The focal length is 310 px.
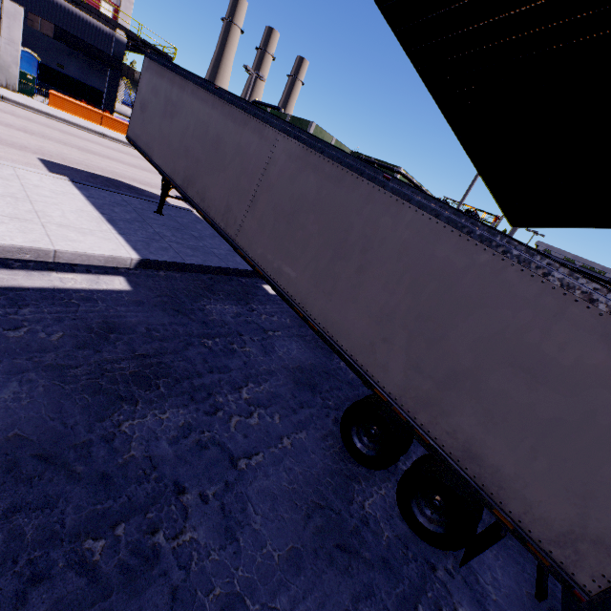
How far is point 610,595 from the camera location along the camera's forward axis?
315cm

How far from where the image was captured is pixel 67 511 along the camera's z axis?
2895 millimetres

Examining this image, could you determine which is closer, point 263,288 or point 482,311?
point 482,311

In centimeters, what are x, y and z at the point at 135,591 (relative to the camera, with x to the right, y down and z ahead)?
(-148, 249, 266)

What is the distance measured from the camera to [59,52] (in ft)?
86.4

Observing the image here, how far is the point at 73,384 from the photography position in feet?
13.1

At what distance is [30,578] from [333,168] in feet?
19.7

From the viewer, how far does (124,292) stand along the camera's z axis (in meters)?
6.06

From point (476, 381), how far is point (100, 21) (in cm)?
4005

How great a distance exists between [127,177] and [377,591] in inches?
643

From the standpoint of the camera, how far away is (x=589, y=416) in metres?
3.25

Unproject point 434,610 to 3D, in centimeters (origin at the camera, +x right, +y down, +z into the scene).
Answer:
(156, 369, 370)

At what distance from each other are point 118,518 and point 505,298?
4.87m

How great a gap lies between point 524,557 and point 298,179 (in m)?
7.64

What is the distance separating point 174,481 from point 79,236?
529cm

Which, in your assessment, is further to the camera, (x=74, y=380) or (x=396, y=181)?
(x=396, y=181)

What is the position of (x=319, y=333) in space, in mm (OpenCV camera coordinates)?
(249, 506, 5484)

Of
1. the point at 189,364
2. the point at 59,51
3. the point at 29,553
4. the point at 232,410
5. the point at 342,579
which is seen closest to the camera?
the point at 29,553

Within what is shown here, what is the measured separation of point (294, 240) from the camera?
19.3ft

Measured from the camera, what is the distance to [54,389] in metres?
3.80

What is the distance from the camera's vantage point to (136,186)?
12898 mm

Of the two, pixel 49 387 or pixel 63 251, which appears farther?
pixel 63 251

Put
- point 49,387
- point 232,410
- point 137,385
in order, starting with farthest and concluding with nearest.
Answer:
1. point 232,410
2. point 137,385
3. point 49,387
